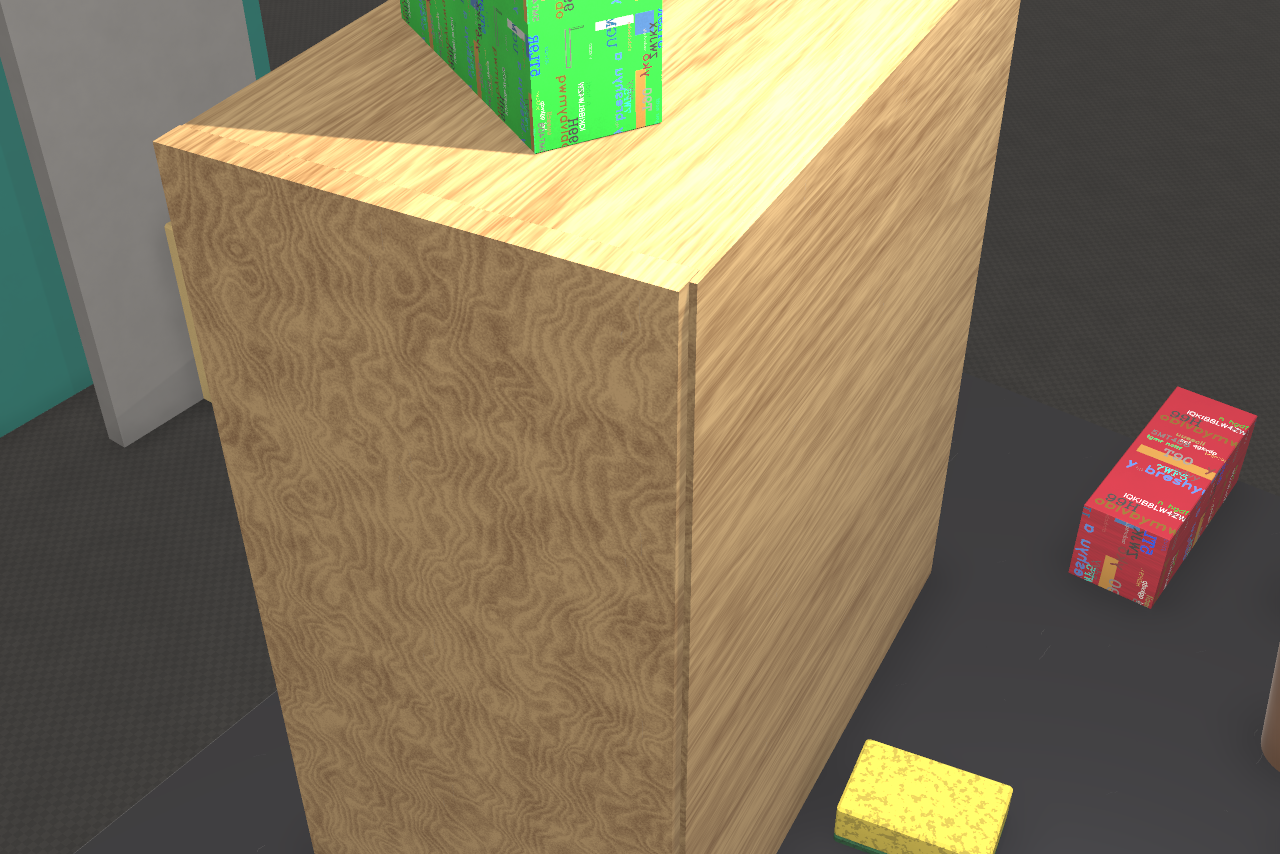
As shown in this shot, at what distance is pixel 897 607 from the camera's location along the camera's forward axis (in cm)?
114.0

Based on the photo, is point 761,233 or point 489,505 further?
point 489,505

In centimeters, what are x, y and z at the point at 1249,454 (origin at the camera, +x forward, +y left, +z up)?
(229.4, -92.2, -4.2)

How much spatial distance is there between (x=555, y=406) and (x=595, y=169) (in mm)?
105

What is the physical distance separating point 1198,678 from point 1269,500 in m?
0.23

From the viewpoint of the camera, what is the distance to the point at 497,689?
792mm

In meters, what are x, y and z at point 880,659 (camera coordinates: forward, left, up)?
(1.140, -0.181, -0.175)

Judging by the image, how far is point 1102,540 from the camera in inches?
46.56

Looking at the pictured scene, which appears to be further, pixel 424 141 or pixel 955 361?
pixel 955 361

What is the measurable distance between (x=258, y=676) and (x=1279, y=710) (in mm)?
1310

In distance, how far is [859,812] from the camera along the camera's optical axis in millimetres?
995

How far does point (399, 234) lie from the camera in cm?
63.7

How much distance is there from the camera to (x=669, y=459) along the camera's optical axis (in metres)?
0.64

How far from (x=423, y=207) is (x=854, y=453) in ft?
1.14

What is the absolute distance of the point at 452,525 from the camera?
2.401ft

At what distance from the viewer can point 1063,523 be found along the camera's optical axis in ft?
4.16

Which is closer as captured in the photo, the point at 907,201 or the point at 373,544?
the point at 373,544
